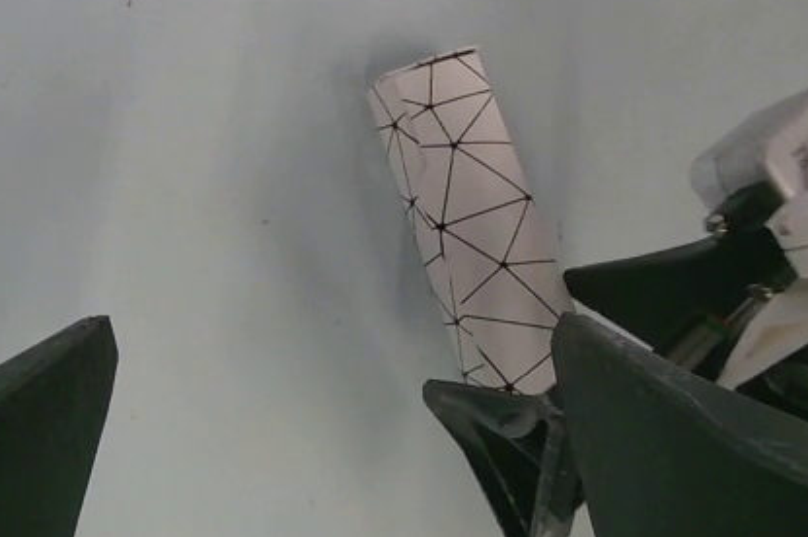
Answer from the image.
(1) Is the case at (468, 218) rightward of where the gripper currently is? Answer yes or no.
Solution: Yes.
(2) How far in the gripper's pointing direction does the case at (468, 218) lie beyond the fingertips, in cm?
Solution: 13.6
